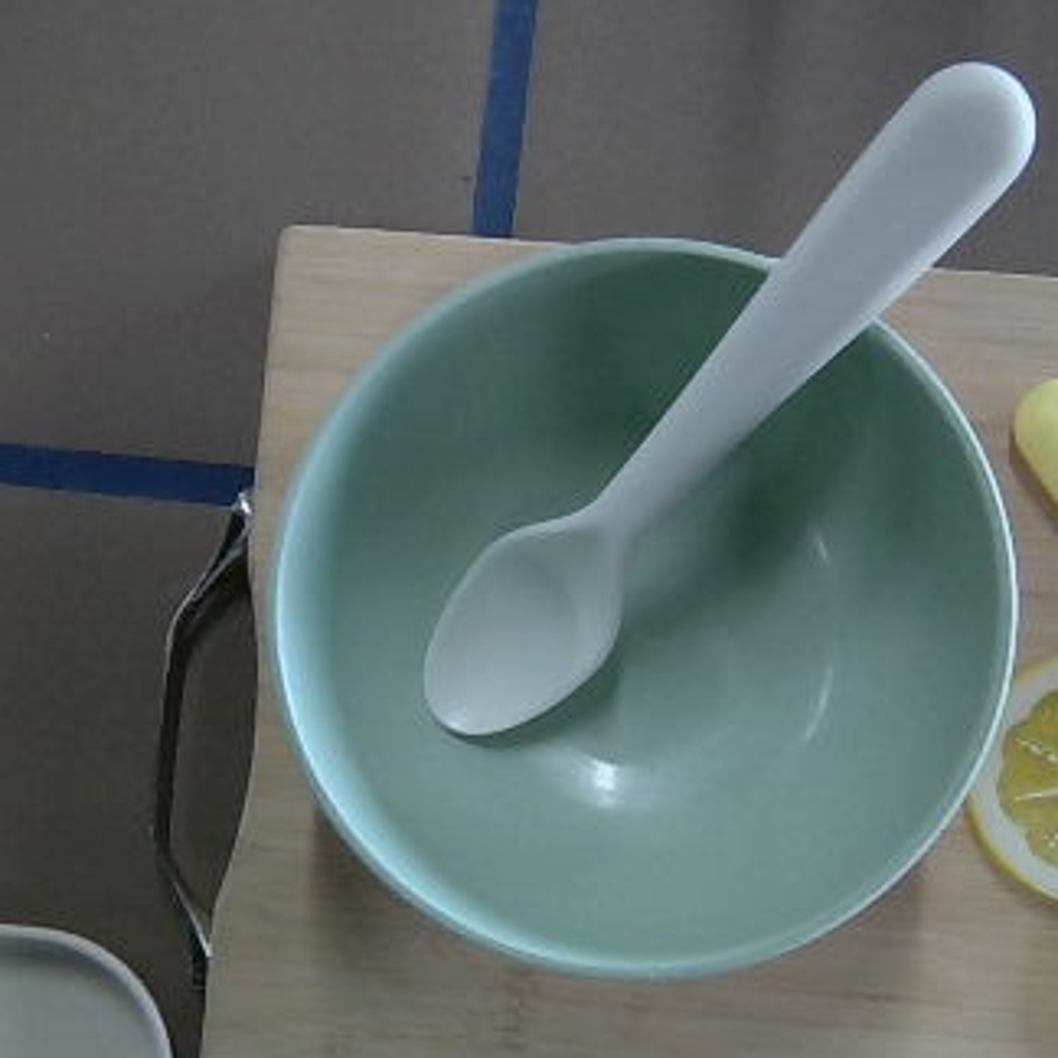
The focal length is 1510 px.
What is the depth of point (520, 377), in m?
0.304
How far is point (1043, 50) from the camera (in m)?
0.362
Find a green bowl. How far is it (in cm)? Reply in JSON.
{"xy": [785, 726], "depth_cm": 31.4}
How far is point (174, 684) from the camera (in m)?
0.365
